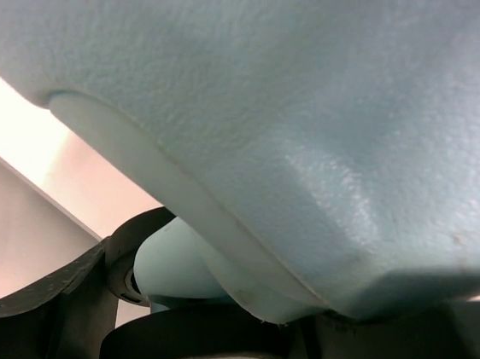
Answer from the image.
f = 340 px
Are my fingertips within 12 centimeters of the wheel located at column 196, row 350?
yes
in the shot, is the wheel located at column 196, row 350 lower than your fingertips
yes
